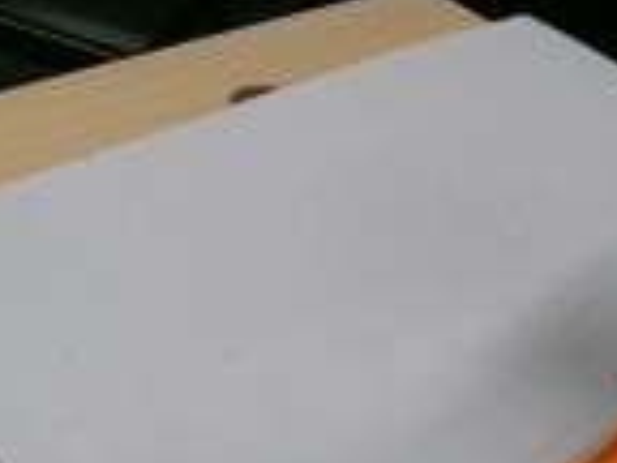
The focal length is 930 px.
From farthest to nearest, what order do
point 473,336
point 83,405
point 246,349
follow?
point 473,336 → point 246,349 → point 83,405

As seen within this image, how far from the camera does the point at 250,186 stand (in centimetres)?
47.9

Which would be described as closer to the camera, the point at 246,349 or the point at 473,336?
the point at 246,349

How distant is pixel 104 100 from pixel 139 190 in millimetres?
116

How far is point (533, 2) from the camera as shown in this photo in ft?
4.113

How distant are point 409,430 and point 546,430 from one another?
0.061 metres

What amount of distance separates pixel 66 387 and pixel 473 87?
0.357 metres

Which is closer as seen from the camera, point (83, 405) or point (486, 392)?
point (83, 405)

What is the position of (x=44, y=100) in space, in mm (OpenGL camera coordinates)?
(-154, 76, -540)

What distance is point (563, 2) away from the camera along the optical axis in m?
1.212

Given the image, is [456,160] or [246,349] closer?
[246,349]

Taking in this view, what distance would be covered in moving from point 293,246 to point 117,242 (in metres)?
0.084

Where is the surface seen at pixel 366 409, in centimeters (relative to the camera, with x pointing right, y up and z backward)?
(2.3, -7.3, -37.9)

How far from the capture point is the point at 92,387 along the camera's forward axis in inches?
14.14

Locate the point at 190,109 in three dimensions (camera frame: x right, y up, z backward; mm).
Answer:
(-72, 73, -563)

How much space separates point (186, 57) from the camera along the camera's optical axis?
0.610 m

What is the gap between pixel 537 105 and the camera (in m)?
0.607

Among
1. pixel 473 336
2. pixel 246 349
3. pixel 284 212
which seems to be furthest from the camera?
pixel 284 212

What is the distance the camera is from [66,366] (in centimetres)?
36.4

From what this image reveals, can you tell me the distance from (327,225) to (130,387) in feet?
0.478

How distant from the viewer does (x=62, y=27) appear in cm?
101.1

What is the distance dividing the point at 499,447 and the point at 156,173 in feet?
0.708

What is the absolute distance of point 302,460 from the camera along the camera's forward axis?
1.155 ft
